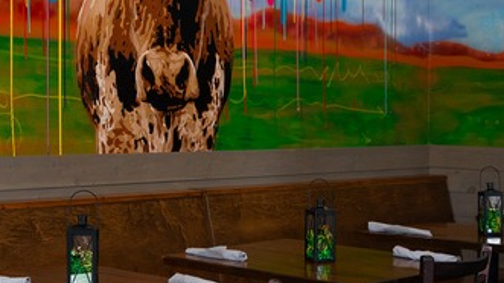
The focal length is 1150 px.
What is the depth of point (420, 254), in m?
4.156
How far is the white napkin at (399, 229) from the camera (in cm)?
475.4
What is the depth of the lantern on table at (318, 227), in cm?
405.9
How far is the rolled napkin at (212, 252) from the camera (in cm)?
401.6
